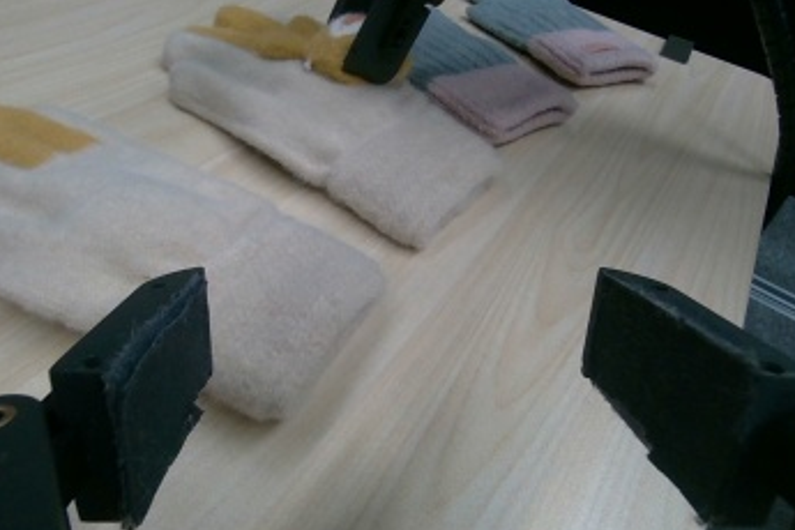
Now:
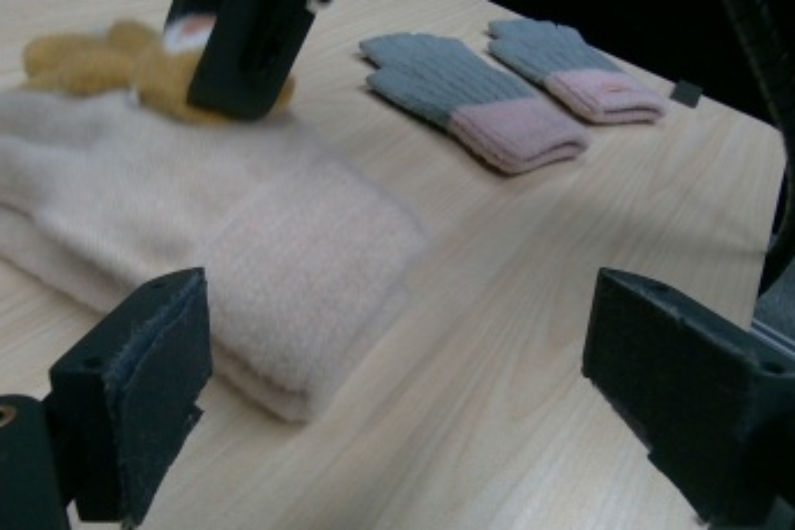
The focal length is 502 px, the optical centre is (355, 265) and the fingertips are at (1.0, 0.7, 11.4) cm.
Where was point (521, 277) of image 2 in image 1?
[506, 254]
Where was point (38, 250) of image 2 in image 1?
out of view
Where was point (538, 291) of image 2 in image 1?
[524, 267]
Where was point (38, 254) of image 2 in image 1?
out of view
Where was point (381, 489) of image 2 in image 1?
[361, 489]
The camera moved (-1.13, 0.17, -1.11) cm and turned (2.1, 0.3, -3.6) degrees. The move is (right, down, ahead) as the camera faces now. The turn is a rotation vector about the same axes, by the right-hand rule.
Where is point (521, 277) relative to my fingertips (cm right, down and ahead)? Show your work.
Same point in image 1: (506, 254)
Lens distortion: small
Corrected for the turn = (506, 254) rotated by (-2.1, -0.3, 3.6) degrees = (503, 282)
Disparity in x = 503 − 521 = -18 px
Pixels from centre = 503 − 355 = 148 px
Depth = (focal length × move right − pixels from centre × move ahead) / disparity = (502 × (-1.13) − 148 × (-1.11)) / (-18) = (-567.26 − (-164.28)) / (-18) = -402.98 / (-18) = 22.4 cm
Right of the camera = (x − centre x) × depth / focal length = (521 − 355) × 22.4 / 502 = 7.4 cm
Down from the camera = (y − centre y) × depth / focal length = (277 − 265) × 22.4 / 502 = 0.5 cm
Offset = (right, down, depth) − fingertips = (7.4, 0.5, 22.4) − (1.0, 0.7, 11.4) = (6.4, -0.2, 11.0) cm
If I closed now, would that point be between the fingertips? no
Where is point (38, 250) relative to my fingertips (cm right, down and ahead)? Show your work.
Same point in image 1: out of view, so can't triangulate
Depth by eye ≈ 17.2 cm
Right of the camera = (x − centre x) × depth / focal length = (38 − 355) × 17.2 / 502 = -10.9 cm
Down from the camera = (y − centre y) × depth / focal length = (250 − 265) × 17.2 / 502 = -0.5 cm
Offset = (right, down, depth) − fingertips = (-10.9, -0.5, 17.2) − (1.0, 0.7, 11.4) = (-11.9, -1.2, 5.8) cm
If I closed now, would that point be between the fingertips? no
